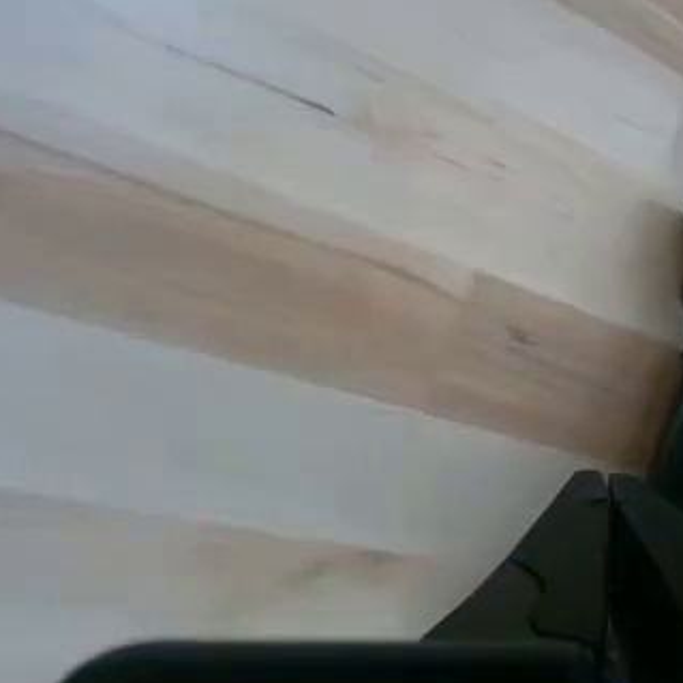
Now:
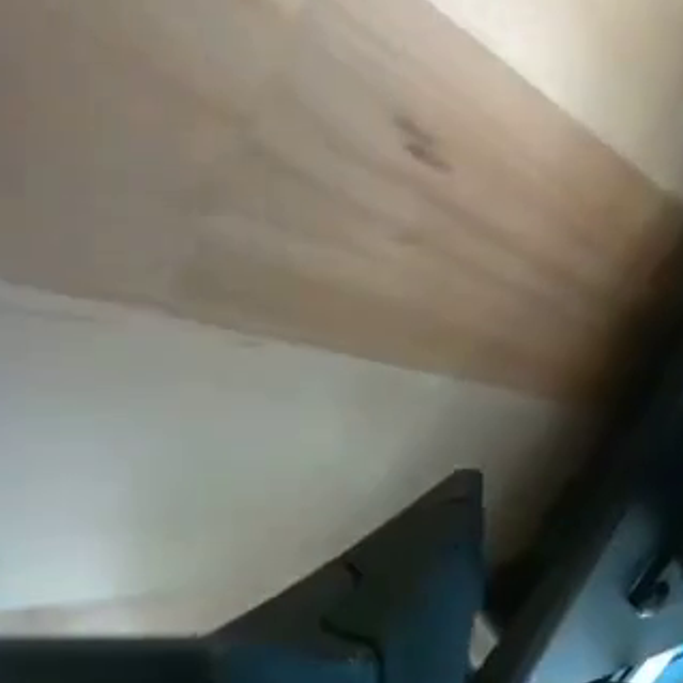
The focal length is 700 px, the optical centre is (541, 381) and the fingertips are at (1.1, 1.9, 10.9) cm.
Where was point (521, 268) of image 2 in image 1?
[583, 386]
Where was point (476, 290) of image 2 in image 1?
[556, 397]
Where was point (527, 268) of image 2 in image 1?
[587, 386]
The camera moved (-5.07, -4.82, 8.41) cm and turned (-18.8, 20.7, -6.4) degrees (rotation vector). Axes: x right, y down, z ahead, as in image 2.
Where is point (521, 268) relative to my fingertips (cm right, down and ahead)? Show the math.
In image 1: (583, 386)
Lens distortion: small
With the camera's turn undone = (583, 386) rotated by (18.8, -20.7, 6.4) degrees = (330, 131)
Shift in x = 330 − 521 = -191 px
Pixels from centre = 330 − 541 = -211 px
Depth = (focal length × move right − pixels from centre × move ahead) ÷ shift = (700 × (-5.07) − (-211) × 8.41) ÷ (-191) = (-3549 − (-1774.51)) ÷ (-191) = -1774.49 ÷ (-191) = 9.3 cm
Right of the camera = (x − centre x) × depth ÷ focal length = (521 − 541) × 9.3 ÷ 700 = -0.3 cm
Down from the camera = (y − centre y) × depth ÷ focal length = (268 − 381) × 9.3 ÷ 700 = -1.5 cm
Offset = (right, down, depth) − fingertips = (-0.3, -1.5, 9.3) − (1.1, 1.9, 10.9) = (-1.4, -3.4, -1.6) cm
Between the fingers? no
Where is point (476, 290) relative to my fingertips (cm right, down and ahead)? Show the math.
In image 1: (556, 397)
Lens distortion: small
With the camera's turn undone = (556, 397) rotated by (18.8, -20.7, 6.4) degrees = (298, 138)
Shift in x = 298 − 476 = -178 px
Pixels from centre = 298 − 541 = -243 px
Depth = (focal length × move right − pixels from centre × move ahead) ÷ shift = (700 × (-5.07) − (-243) × 8.41) ÷ (-178) = (-3549 − (-2043.63)) ÷ (-178) = -1505.37 ÷ (-178) = 8.5 cm
Right of the camera = (x − centre x) × depth ÷ focal length = (476 − 541) × 8.5 ÷ 700 = -0.8 cm
Down from the camera = (y − centre y) × depth ÷ focal length = (290 − 381) × 8.5 ÷ 700 = -1.1 cm
Offset = (right, down, depth) − fingertips = (-0.8, -1.1, 8.5) − (1.1, 1.9, 10.9) = (-1.9, -3.0, -2.4) cm
Between the fingers? no
